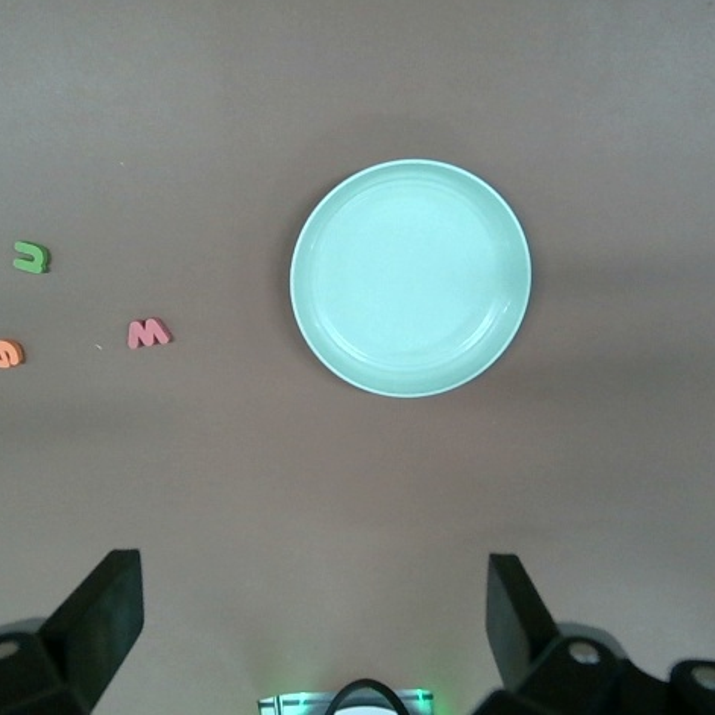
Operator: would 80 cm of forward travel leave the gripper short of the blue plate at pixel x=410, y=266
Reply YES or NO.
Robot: NO
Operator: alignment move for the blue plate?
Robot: Right by 5.8 cm, up by 9.4 cm
